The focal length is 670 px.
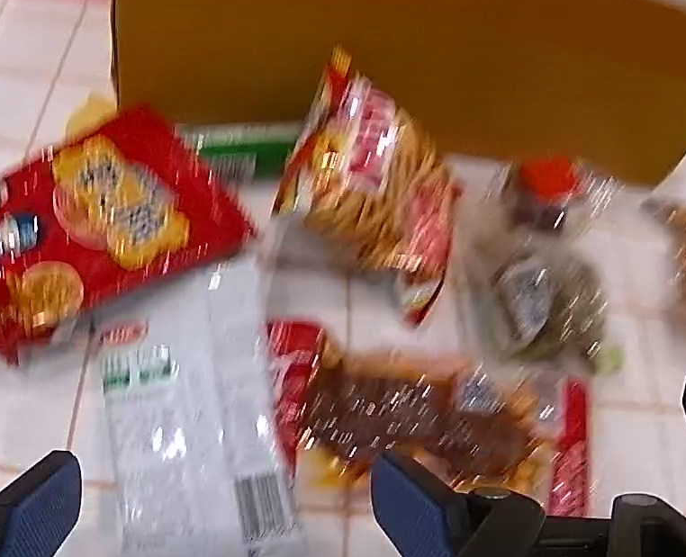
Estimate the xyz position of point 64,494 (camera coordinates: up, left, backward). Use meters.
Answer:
(-0.043, 0.054, -0.119)

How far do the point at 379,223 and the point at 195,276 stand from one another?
70 millimetres

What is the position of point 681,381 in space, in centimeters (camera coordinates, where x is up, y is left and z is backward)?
(-4.6, -16.3, -28.8)

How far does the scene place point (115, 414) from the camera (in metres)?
0.219

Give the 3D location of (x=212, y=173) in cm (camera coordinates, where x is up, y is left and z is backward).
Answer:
(4.1, 5.0, -25.8)

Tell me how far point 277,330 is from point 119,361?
0.058 metres

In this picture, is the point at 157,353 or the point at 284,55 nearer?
the point at 157,353

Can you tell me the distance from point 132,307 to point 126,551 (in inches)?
3.49

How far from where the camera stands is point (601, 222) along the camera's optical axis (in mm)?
331

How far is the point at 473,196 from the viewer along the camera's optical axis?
1.048 feet

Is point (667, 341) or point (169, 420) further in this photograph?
point (667, 341)

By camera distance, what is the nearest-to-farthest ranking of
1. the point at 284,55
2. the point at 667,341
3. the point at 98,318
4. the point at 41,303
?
1. the point at 41,303
2. the point at 98,318
3. the point at 284,55
4. the point at 667,341

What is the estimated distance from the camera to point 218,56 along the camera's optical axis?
0.268 meters

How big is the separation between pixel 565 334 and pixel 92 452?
17.9 cm

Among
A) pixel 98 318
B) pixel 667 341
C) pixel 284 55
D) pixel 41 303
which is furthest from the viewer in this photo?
pixel 667 341

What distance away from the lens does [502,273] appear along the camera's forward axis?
0.840ft

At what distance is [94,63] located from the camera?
0.316 metres

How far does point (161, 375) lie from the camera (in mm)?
229

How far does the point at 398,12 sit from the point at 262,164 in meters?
0.087

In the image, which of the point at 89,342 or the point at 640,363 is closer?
the point at 89,342

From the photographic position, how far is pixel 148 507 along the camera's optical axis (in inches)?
8.09

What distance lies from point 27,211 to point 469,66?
19.2 centimetres

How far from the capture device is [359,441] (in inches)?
9.05
